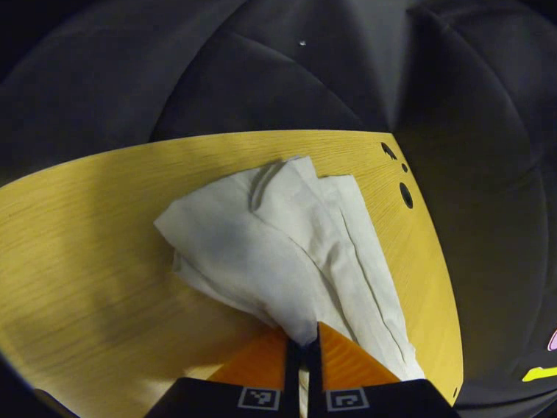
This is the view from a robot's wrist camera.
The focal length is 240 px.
the trousers at pixel (284, 249) further from lens than the point at (137, 360)
=> yes
Tell me whether the point at (273, 151) is closer to the camera than the point at (224, 72).
=> yes
From where this photo was taken, how far away is the point at (334, 157)? Measure in millimetres.
=> 238 mm
What's the z-distance of the point at (218, 352) from the camera? Measure in millimetres.
=> 91 mm
Between the point at (248, 82) and the point at (122, 255), what's closest to the camera?
=> the point at (122, 255)
